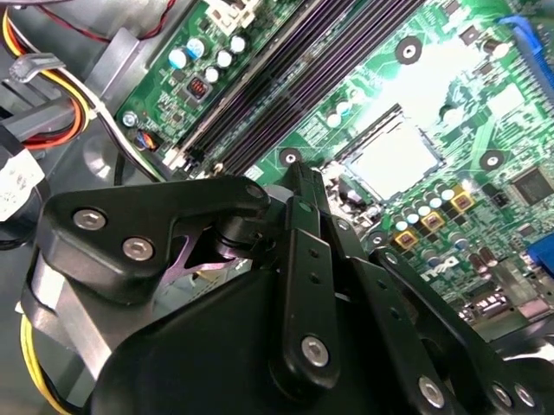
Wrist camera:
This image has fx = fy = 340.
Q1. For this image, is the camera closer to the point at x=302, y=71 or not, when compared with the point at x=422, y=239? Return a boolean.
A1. true

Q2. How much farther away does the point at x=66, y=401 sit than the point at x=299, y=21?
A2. around 1.2 inches

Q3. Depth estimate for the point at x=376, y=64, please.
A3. around 6.3 inches

